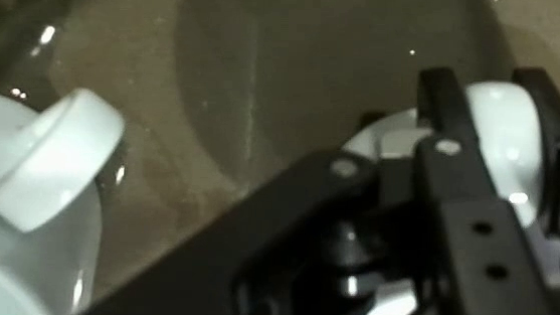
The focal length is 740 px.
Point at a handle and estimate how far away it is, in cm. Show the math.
Pixel: (68, 140)
Endpoints: (6, 219), (100, 99)
Apparent span = sqrt((100 - 6)^2 + (219 - 99)^2) = 152 px
Actual span: about 3.1 cm
Distance = focal length * actual span / apparent span = 740 * 3.1 / 152 = 15.1 cm
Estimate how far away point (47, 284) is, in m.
0.162
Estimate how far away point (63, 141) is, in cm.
15.4
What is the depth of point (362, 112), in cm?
22.2
